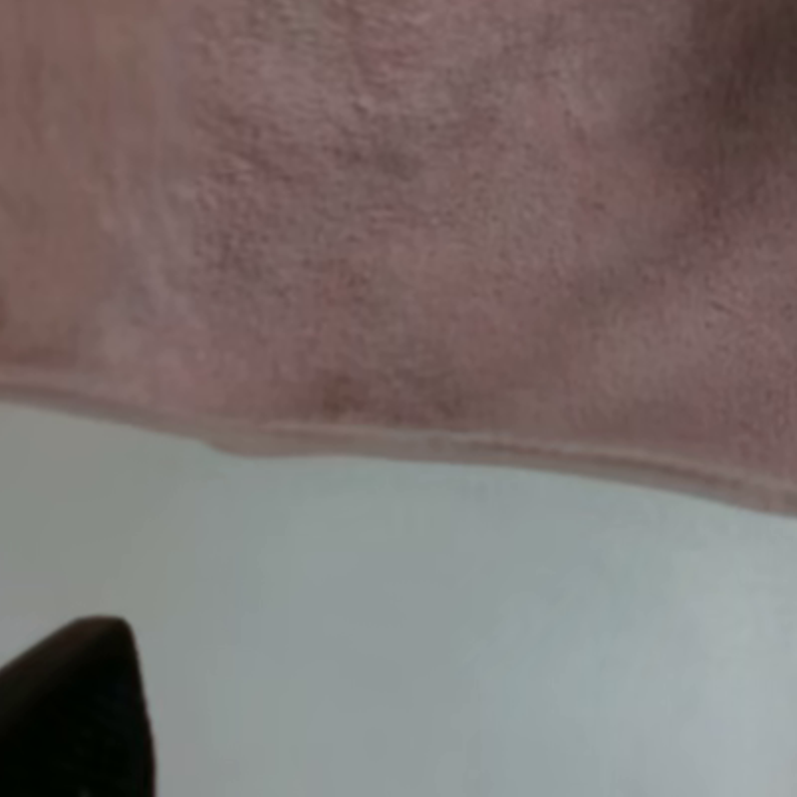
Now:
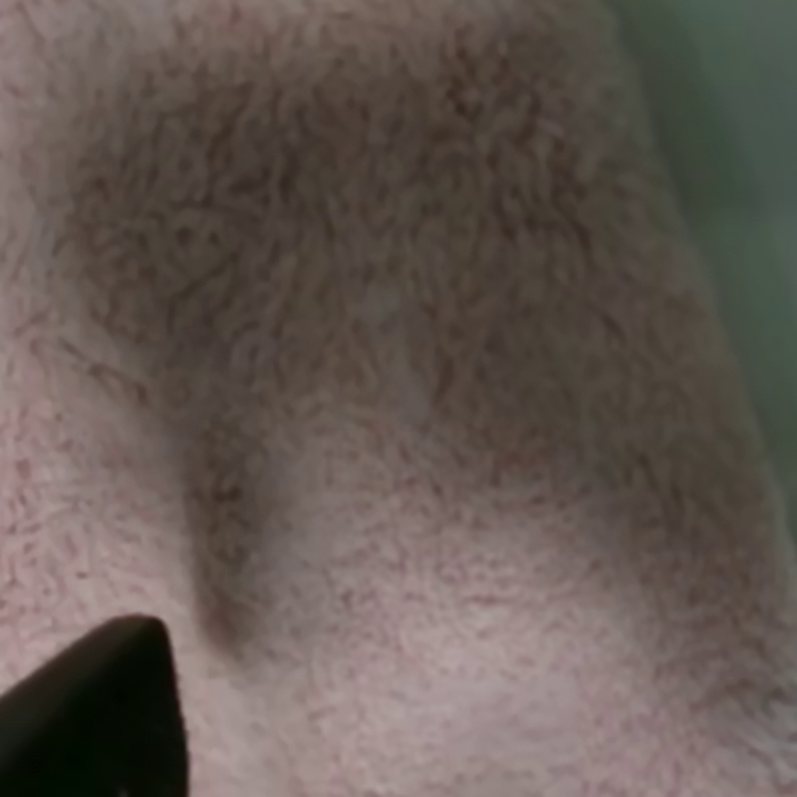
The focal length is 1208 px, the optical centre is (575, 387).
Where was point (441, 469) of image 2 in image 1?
[726, 225]
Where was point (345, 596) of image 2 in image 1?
[639, 275]
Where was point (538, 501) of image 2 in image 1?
[769, 262]
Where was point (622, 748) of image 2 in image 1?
[753, 409]
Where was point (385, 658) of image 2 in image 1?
[644, 316]
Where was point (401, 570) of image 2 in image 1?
[678, 271]
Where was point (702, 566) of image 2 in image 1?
out of view
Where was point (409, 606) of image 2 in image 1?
[672, 293]
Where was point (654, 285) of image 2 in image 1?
out of view
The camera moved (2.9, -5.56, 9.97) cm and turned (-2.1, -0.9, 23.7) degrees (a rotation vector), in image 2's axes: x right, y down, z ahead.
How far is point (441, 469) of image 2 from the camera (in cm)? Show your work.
In image 1: (726, 225)
Lens distortion: small
With the camera's turn undone = (726, 225) rotated by (2.1, 0.9, -23.7) degrees = (658, 129)
Parallax in y = 129 - 469 = -340 px
Pixels from centre = 129 - 387 = -258 px
Depth = (focal length * move down - pixels from centre * move ahead) / parallax = (1208 * (-5.56) - (-258) * 9.97) / (-340) = (-6716.48 - (-2572.26)) / (-340) = -4144.22 / (-340) = 12.2 cm
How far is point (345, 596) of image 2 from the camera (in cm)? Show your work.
In image 1: (639, 275)
Lens distortion: small
With the camera's turn undone = (639, 275) rotated by (2.1, 0.9, -23.7) degrees = (598, 211)
Parallax in y = 211 - 596 = -385 px
Pixels from centre = 211 - 387 = -176 px
Depth = (focal length * move down - pixels from centre * move ahead) / parallax = (1208 * (-5.56) - (-176) * 9.97) / (-385) = (-6716.48 - (-1754.72)) / (-385) = -4961.76 / (-385) = 12.9 cm
